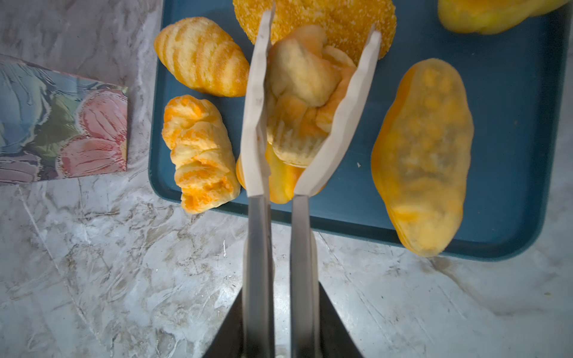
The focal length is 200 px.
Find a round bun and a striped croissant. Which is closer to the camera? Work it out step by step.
Round bun: pixel (280, 183), depth ≈ 16.9 cm
Striped croissant: pixel (201, 56), depth ≈ 19.5 cm
Comparison: 16.9 < 19.5
Closer to the camera: round bun
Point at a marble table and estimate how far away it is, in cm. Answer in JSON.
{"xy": [124, 279], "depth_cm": 28.8}
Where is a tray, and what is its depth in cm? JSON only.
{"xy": [511, 102], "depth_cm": 15.7}
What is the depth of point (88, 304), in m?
0.311
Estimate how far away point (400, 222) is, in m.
0.151
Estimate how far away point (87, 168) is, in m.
0.230
